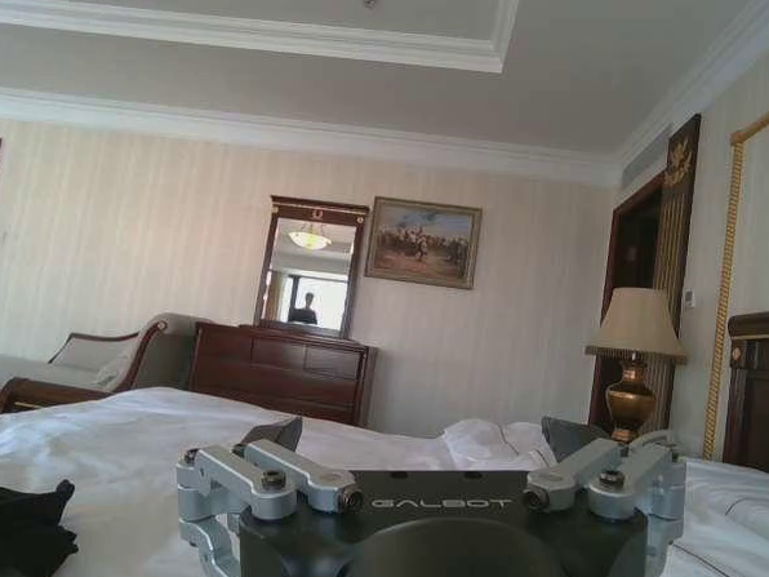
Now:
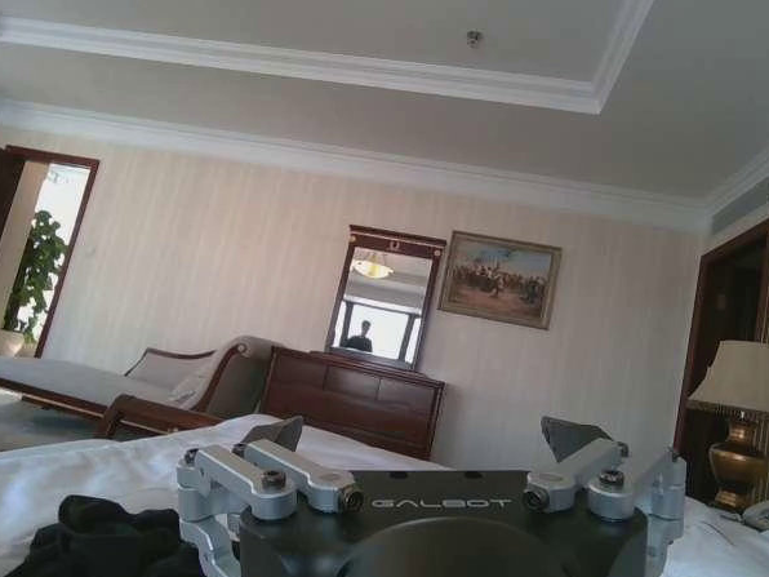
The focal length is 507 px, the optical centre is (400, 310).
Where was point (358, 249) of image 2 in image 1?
[282, 220]
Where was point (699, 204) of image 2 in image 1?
[611, 159]
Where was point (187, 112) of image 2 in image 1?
[91, 85]
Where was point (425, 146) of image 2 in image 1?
[340, 112]
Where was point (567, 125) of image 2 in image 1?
[473, 85]
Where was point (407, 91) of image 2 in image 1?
[310, 54]
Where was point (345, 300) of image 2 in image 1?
[271, 271]
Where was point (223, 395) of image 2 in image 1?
[148, 375]
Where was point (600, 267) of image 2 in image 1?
[519, 226]
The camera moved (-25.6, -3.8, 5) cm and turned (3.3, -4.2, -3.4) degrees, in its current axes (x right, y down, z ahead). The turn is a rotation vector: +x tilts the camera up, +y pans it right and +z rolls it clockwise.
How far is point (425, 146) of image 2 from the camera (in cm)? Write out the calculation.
In image 1: (340, 112)
Lens distortion: small
Corrected for the turn = (340, 112) rotated by (-3.3, 4.2, 3.4) degrees = (389, 144)
Shift in x = 389 - 425 = -36 px
Pixels from centre = 389 - 400 = -11 px
Depth = (focal length * move right - pixels from centre * move ahead) / shift = (507 * (-25.6) - (-11) * 5) / (-36) = (-12979.2 - (-55)) / (-36) = -12924.2 / (-36) = 359.0 cm
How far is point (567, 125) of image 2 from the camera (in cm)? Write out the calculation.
In image 1: (473, 85)
Lens distortion: small
Corrected for the turn = (473, 85) rotated by (-3.3, 4.2, 3.4) degrees = (522, 122)
Shift in x = 522 - 567 = -45 px
Pixels from centre = 522 - 400 = 122 px
Depth = (focal length * move right - pixels from centre * move ahead) / shift = (507 * (-25.6) - 122 * 5) / (-45) = (-12979.2 - 610) / (-45) = -13589.2 / (-45) = 302.0 cm
